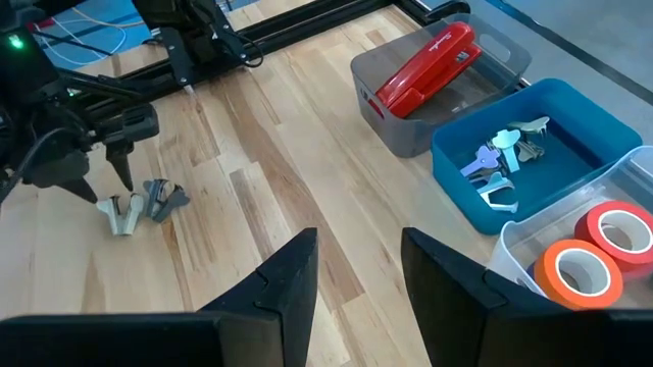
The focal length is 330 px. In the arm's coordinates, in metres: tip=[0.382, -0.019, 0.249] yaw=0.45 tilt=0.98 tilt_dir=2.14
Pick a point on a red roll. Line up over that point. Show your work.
Red roll: at (622, 215)
Where the gripper would land: (389, 353)
Error right in the image ≈ 0.233 m
Error up in the image ≈ 0.107 m
Image right, in the arm's axes = (cos(yaw), sin(yaw)) = (cos(0.45), sin(0.45)) = (0.900, 0.435)
Image up, in the arm's axes = (-sin(yaw), cos(yaw)) = (-0.435, 0.900)
Move = error right × image right + error up × image up = 0.233 × (0.900, 0.435) + 0.107 × (-0.435, 0.900) = (0.163, 0.198) m
New position = tip + move = (0.382, -0.019) + (0.163, 0.198) = (0.545, 0.179) m
Length of the move = √(0.163² + 0.198²) = 0.256 m
Lined up before moving (within 0.02 m)? 0.256 ≥ 0.02, so no
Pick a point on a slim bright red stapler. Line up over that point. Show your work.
Slim bright red stapler: at (450, 52)
Where the gripper would land: (389, 353)
Error right in the image ≈ 0.113 m
Error up in the image ≈ 0.335 m
Image right, in the arm's axes = (cos(yaw), sin(yaw)) = (cos(0.45), sin(0.45)) = (0.900, 0.435)
Image up, in the arm's axes = (-sin(yaw), cos(yaw)) = (-0.435, 0.900)
Move = error right × image right + error up × image up = 0.113 × (0.900, 0.435) + 0.335 × (-0.435, 0.900) = (-0.044, 0.351) m
New position = tip + move = (0.382, -0.019) + (-0.044, 0.351) = (0.338, 0.332) m
Length of the move = √((-0.044)² + 0.351²) = 0.354 m
Lined up before moving (within 0.02 m)? 0.354 ≥ 0.02, so no
